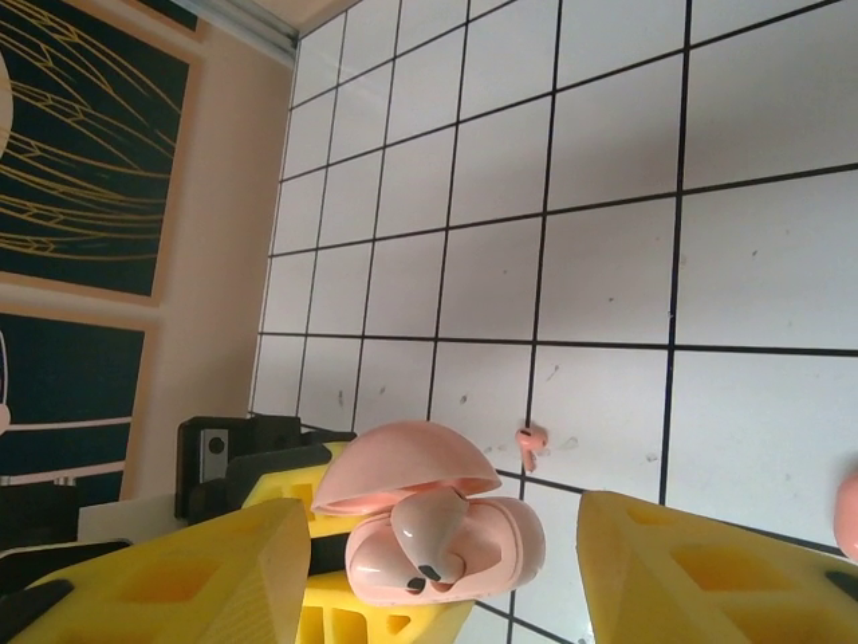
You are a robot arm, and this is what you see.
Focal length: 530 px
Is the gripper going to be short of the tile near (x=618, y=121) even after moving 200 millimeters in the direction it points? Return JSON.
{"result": true}
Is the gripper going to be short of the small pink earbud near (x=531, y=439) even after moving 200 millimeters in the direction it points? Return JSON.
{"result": true}
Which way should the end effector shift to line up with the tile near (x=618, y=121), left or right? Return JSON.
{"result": "right"}
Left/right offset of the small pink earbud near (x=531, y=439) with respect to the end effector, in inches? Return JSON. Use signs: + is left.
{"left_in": -2.8}
